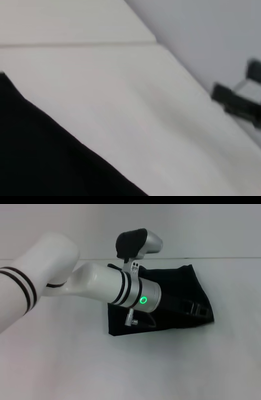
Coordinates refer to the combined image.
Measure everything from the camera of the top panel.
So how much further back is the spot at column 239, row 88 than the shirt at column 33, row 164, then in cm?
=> Roughly 35.7 cm.
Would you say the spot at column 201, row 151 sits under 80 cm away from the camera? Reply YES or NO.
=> YES.
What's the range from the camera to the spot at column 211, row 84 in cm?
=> Roughly 64.8 cm.
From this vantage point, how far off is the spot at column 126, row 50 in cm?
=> Roughly 54.0 cm.
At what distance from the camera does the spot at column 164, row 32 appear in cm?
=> Roughly 67.1 cm.
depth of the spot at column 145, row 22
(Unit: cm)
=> Roughly 69.1 cm.
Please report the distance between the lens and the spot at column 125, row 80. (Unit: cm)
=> Roughly 46.9 cm.
